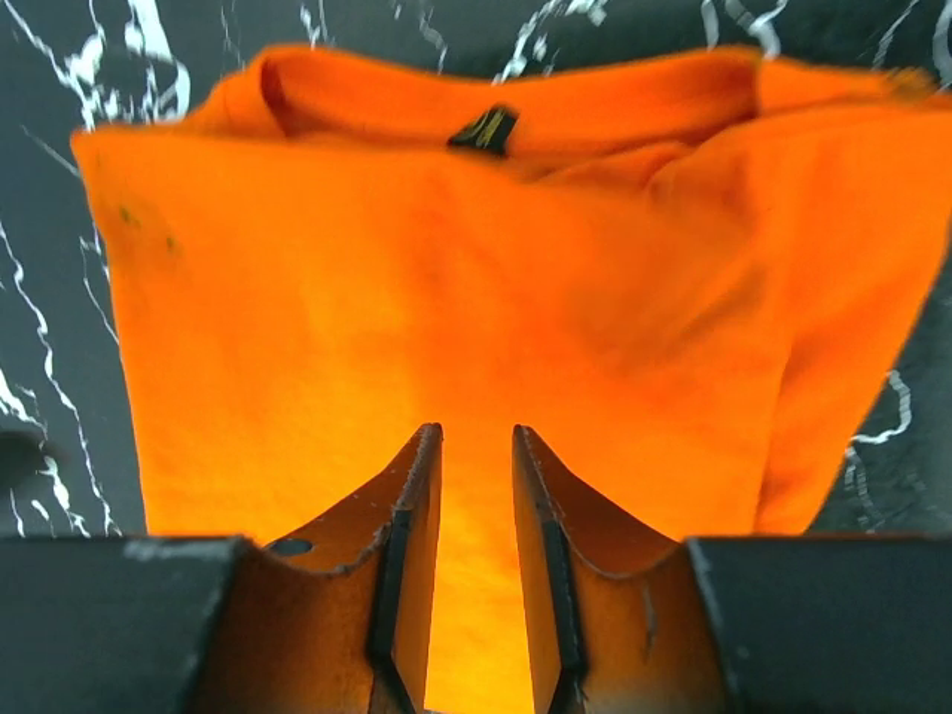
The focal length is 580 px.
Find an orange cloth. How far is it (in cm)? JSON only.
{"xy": [686, 278], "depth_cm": 14.7}
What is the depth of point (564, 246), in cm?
15.5
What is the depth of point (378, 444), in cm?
18.8
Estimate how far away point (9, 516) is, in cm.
29.3
